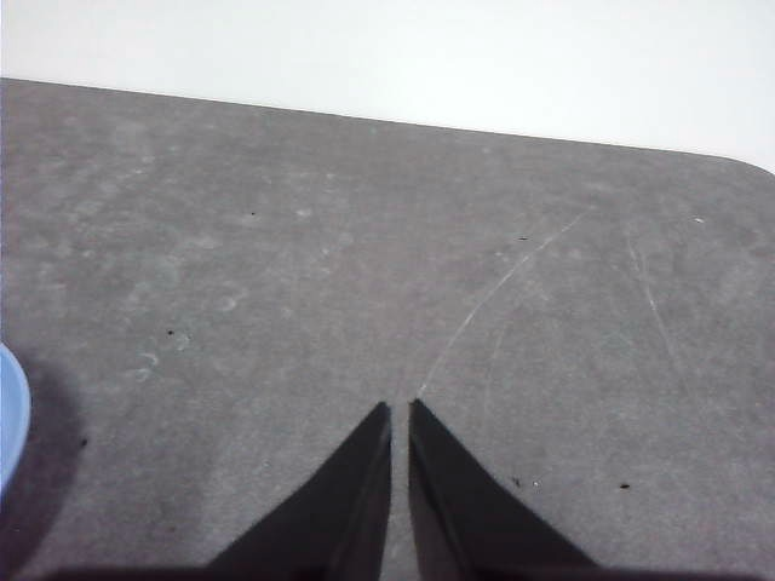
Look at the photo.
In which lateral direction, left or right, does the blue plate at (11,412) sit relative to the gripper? Easy: left.
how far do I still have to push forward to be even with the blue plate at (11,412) That'd be 3.7 in.
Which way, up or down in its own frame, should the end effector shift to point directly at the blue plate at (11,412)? It's down in the gripper's frame.
